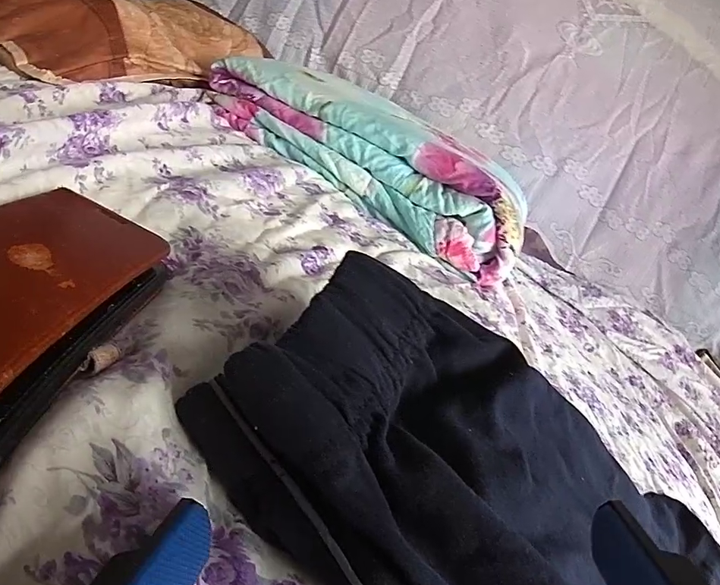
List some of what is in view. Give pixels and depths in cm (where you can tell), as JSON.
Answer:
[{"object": "brown pillow", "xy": [92, 39], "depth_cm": 38.3}, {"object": "lace-draped wall", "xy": [632, 92]}, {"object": "folded teal floral quilt", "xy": [382, 168], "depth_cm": 51.7}]

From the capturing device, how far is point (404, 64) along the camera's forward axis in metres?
0.845

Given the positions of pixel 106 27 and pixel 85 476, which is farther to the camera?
pixel 106 27

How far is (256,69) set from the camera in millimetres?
536

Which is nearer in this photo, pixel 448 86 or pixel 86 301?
pixel 86 301

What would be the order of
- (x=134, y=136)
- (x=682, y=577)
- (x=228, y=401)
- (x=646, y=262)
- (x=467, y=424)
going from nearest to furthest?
1. (x=682, y=577)
2. (x=228, y=401)
3. (x=467, y=424)
4. (x=134, y=136)
5. (x=646, y=262)

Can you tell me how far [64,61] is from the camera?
356 mm

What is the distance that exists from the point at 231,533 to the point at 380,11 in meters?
0.943

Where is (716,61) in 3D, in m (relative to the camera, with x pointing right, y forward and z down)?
(0.709, 0.674, -0.532)

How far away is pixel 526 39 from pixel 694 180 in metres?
0.430

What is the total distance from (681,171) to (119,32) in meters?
0.956

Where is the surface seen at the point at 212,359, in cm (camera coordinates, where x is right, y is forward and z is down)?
(-5.5, 16.6, 2.3)

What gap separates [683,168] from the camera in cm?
74.8

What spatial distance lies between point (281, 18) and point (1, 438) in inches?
38.65

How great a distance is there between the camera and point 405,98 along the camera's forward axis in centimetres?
86.8

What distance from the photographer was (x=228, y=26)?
0.698 m

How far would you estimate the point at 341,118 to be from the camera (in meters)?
0.518

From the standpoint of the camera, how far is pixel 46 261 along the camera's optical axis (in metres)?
0.138
